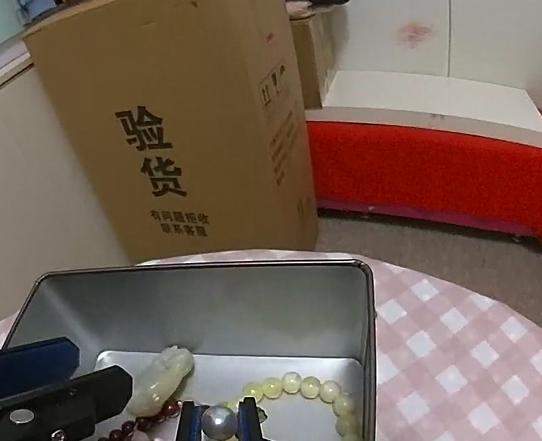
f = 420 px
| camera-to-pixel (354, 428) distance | 15.7 cm |
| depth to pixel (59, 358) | 14.1 cm |
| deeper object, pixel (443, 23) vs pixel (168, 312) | pixel (443, 23) |
